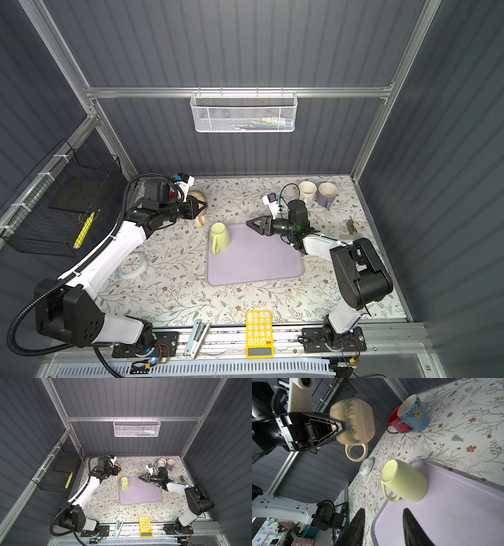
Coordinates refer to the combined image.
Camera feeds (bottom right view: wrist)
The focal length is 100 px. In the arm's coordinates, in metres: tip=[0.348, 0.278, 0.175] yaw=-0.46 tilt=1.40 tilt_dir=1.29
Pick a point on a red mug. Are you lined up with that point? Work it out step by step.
Red mug: pixel (401, 425)
Where the gripper would land if it went straight down: (447, 539)
Offset right in the image: about 0.016 m (measured parallel to the ground, though from here the point appears left of the landing spot)
Offset up in the image: about 0.315 m
Image right, in the arm's axes = (cos(yaw), sin(yaw)) = (cos(-0.46), sin(-0.46)) = (0.896, -0.444)
Image up, in the arm's axes = (-sin(yaw), cos(yaw)) = (0.444, 0.896)
Move = offset right * image right + offset up * image up = 0.016 * (0.896, -0.444) + 0.315 * (0.444, 0.896) = (0.154, 0.275) m
Goal = tip + move = (0.348, 0.278) + (0.154, 0.275) = (0.502, 0.553) m
Distance to move = sqrt(0.154^2 + 0.275^2) = 0.315 m
Lined up (within 0.02 m)? 0.315 >= 0.02, so no
